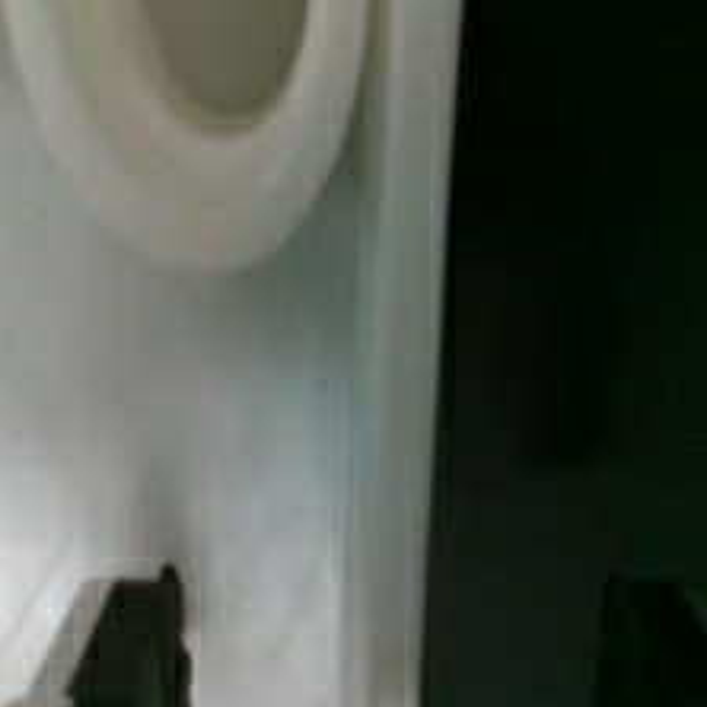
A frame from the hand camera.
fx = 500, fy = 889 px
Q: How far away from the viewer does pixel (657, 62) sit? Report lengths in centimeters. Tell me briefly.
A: The distance between the lens and pixel (657, 62) is 9.5 cm.
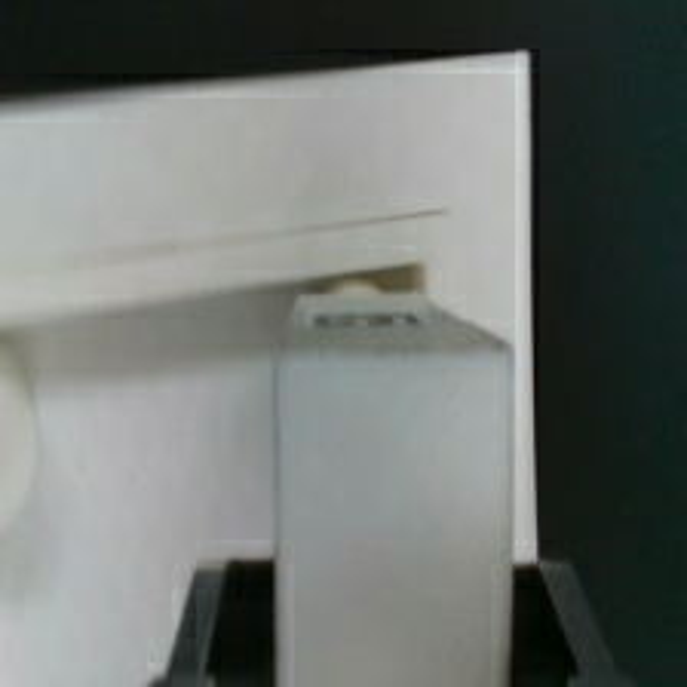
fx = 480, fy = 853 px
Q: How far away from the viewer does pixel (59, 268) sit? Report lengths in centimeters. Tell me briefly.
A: The distance between the lens and pixel (59, 268) is 11.8 cm.
